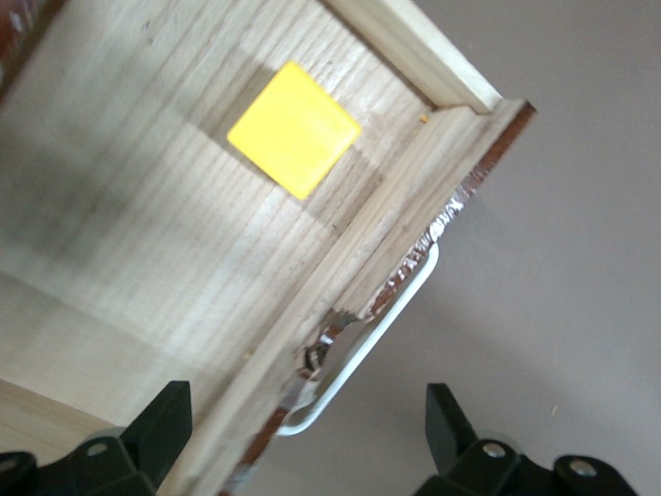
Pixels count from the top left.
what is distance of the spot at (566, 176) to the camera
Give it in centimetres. 40 cm
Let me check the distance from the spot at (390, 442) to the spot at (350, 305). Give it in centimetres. 28 cm
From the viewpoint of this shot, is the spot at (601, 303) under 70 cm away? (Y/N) Y
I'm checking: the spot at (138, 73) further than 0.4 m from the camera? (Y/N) N
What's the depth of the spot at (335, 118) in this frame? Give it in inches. 9 in
